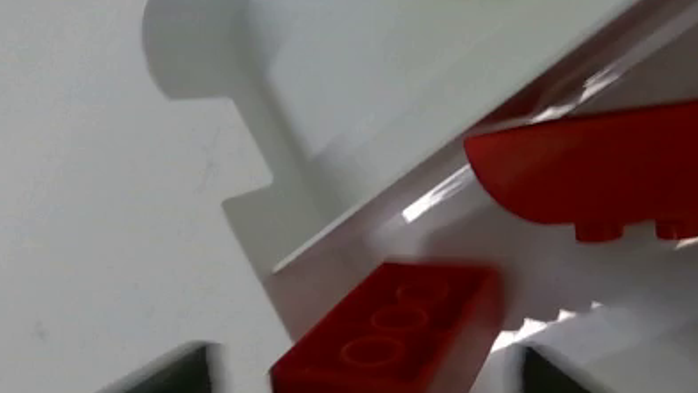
From the viewpoint of this photo, the adjoining red plastic brick at (370,390) is 11.6 centimeters away.
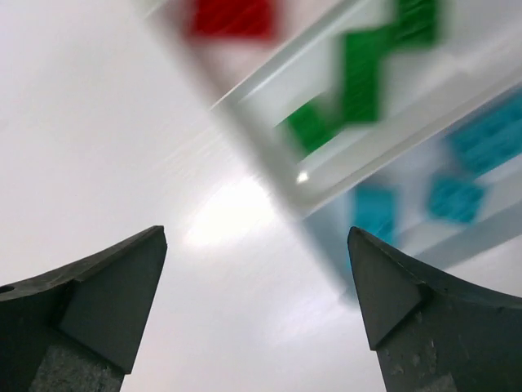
From the viewpoint of this photo, the adjoining red plastic brick at (218,18) is 22.6 centimeters away.
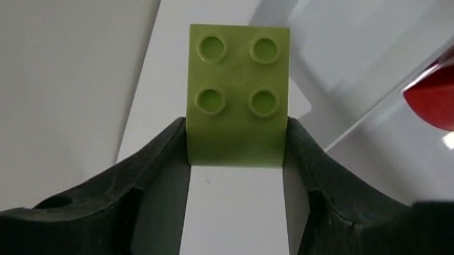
From the viewpoint of this photo, the green studded plastic brick is 12.9 centimeters away.
